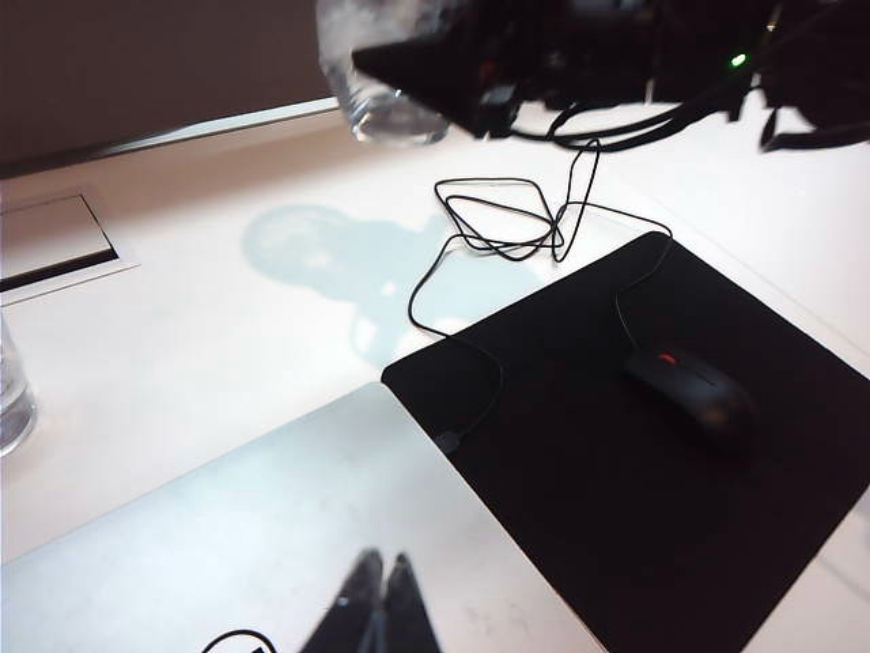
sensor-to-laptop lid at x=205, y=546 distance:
34.7 cm.
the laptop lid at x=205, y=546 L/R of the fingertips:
Left.
